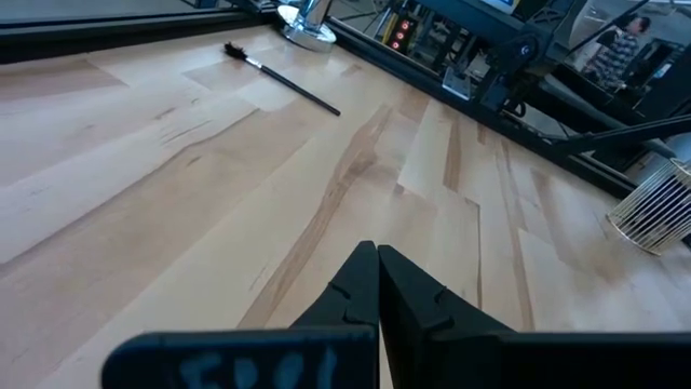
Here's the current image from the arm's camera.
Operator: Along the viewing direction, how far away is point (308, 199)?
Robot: Close to 0.254m.
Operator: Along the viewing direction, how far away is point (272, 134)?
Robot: Close to 0.301m.
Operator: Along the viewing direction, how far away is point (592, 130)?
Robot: Close to 0.819m.
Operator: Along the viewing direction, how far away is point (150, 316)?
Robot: Close to 0.151m.
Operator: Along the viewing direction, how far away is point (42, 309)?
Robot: Close to 0.137m.
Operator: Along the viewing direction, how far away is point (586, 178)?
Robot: Close to 0.575m.
